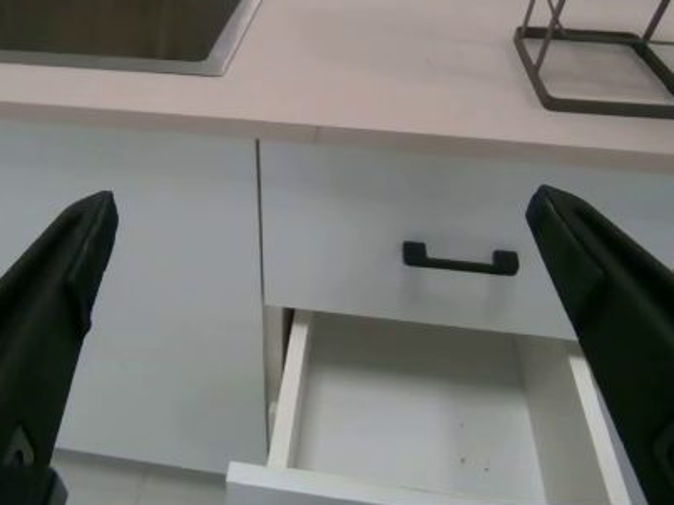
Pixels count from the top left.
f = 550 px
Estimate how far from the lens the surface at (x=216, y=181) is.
~19 inches

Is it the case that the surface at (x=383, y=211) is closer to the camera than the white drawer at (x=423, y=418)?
yes

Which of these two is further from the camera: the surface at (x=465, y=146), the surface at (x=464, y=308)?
the surface at (x=464, y=308)

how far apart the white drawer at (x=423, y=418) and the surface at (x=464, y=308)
~8 inches

